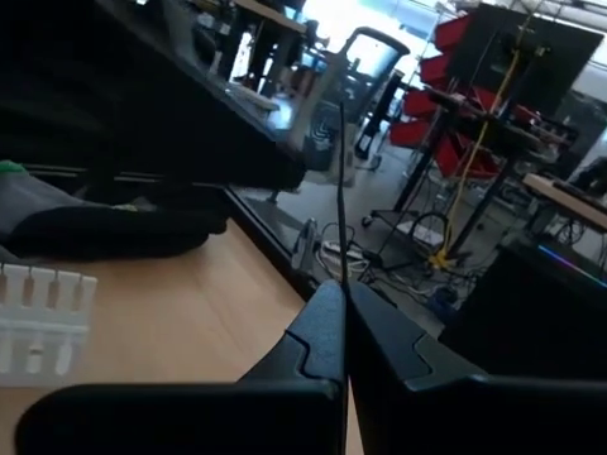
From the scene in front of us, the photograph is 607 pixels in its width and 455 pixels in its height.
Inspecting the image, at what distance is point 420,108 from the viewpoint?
4.003 meters

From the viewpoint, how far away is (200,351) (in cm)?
30.9

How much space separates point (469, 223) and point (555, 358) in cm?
125.4

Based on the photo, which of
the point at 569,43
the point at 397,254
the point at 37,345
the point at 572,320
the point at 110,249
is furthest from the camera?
the point at 397,254

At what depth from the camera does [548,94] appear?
6.766 feet

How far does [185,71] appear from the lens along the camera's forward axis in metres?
0.094

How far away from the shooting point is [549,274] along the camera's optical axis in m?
1.650

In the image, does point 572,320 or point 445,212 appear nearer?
point 572,320

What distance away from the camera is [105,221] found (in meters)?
0.335

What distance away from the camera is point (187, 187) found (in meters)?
0.469

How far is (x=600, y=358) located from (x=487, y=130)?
1.390m

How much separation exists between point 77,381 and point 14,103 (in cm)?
21.4

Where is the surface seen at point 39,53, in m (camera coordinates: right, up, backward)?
(-0.056, 0.037, -0.087)

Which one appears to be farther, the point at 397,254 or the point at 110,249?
the point at 397,254

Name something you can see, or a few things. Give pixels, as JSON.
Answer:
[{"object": "ziptie", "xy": [342, 177]}]

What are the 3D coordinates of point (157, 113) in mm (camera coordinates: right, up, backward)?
(-34, 27, -95)

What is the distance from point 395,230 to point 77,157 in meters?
3.058

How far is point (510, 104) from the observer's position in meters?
2.199
